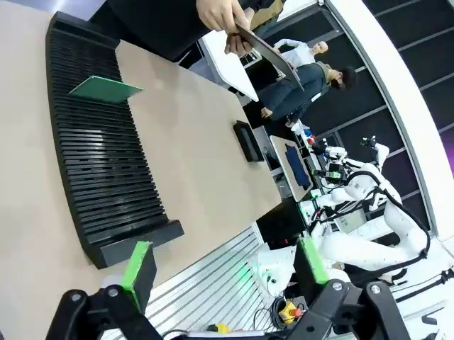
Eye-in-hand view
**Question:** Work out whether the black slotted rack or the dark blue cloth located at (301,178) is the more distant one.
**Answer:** The dark blue cloth is the more distant one.

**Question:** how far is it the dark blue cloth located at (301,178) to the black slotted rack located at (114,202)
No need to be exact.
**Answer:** Best guess: 89 inches.

